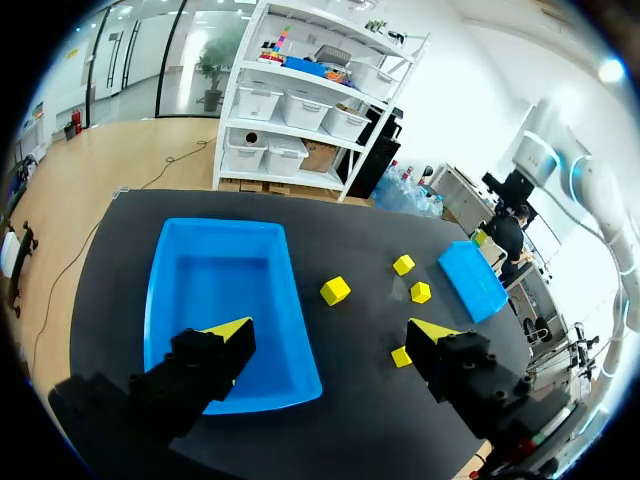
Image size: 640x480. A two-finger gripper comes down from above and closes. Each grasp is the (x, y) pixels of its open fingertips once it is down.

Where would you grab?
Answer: [[324, 279], [339, 309]]

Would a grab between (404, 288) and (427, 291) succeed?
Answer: Yes

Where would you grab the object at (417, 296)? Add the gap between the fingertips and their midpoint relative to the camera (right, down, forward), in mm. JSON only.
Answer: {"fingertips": [[406, 293], [429, 301]], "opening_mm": 66, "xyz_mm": [184, 110, 401]}

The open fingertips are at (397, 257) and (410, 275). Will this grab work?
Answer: Yes

